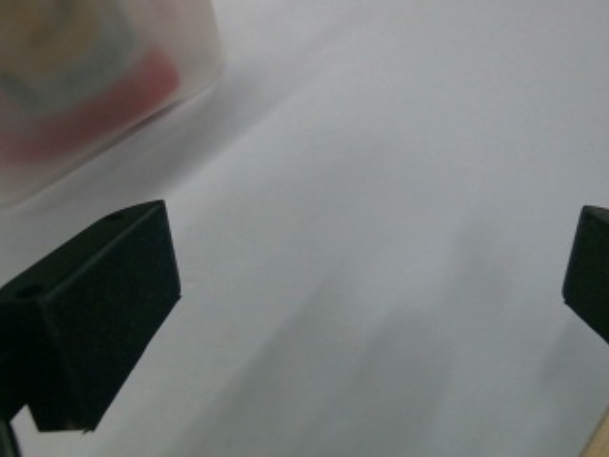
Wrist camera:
Query: So how far away from us is pixel (x=412, y=84) in this picture?
Result: 186 mm from the camera.
Query: How much distance separates the camera from pixel (x=522, y=278)?
Result: About 132 mm.
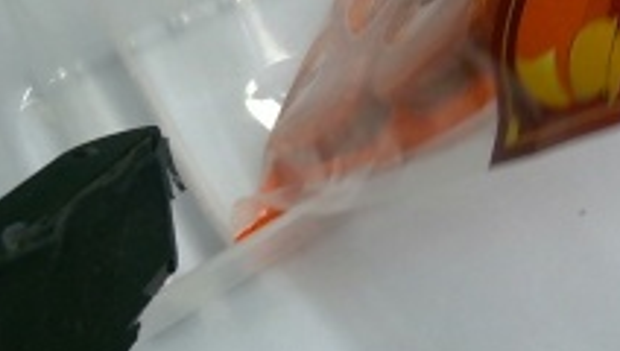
Query: So how far away from us is pixel (x=273, y=162) in this picture?
Result: 235 mm from the camera.
Query: How much distance separates the camera from pixel (x=48, y=188)?
Result: About 77 mm.
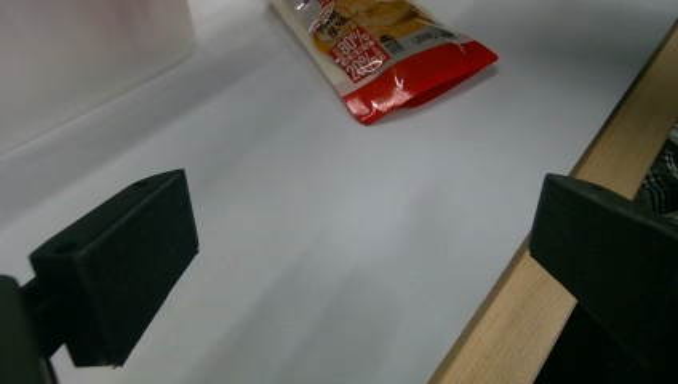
Query: So how far away from us is pixel (x=608, y=23) in this picture?
Result: 234 mm from the camera.
Query: How much distance separates the camera from pixel (x=379, y=348)?
Result: About 125 mm.
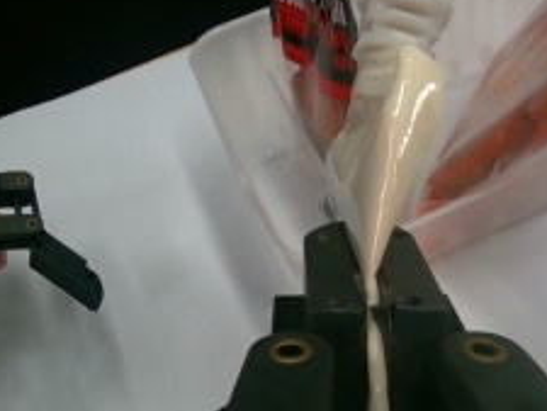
Query: So how far away from us is pixel (x=283, y=383) in this picture?
Result: 65 mm from the camera.
Query: How much distance separates the camera from pixel (x=446, y=276)?
Result: About 268 mm.
